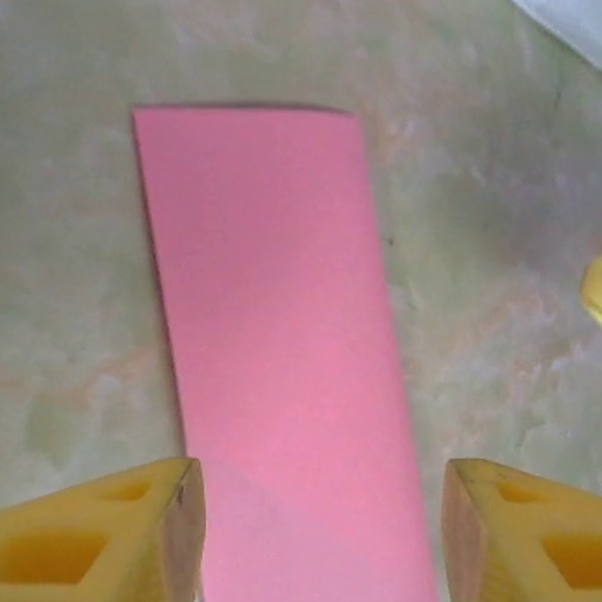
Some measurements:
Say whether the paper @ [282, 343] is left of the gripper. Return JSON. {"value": true}
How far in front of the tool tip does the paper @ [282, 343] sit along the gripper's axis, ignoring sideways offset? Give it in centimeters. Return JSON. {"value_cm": 11.8}
